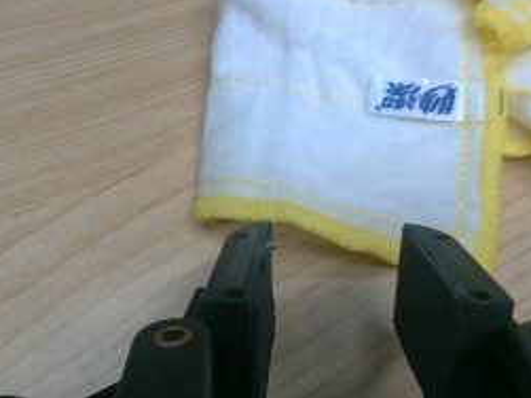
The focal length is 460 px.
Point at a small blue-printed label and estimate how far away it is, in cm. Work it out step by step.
Position in the image: (424, 98)
Edges: (370, 97), (461, 100)
Size in the image = √((461 − 370)² + (100 − 97)²) = 91 px
Actual size ≈ 2.7 cm
Distance = focal length × actual size ÷ size in the image = 460 × 2.7 ÷ 91 = 13.6 cm
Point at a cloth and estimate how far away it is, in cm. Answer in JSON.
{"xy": [358, 140], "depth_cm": 13.1}
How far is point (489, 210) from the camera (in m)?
0.127
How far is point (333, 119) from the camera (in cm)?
13.3
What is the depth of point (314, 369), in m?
0.108
